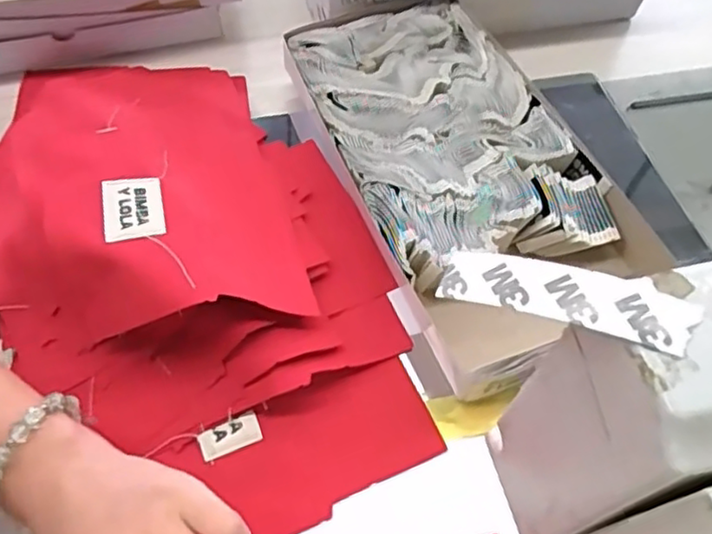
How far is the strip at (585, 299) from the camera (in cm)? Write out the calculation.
Endpoints: (447, 263), (696, 326)
Physical size ~ 6.4 cm
Size in pixels = sqrt((696 - 447)**2 + (326 - 263)**2) = 257 px
Focal length ~ 640 px
Depth = focal length * physical size / size in pixels = 640 * 6.4 / 257 = 15.9 cm
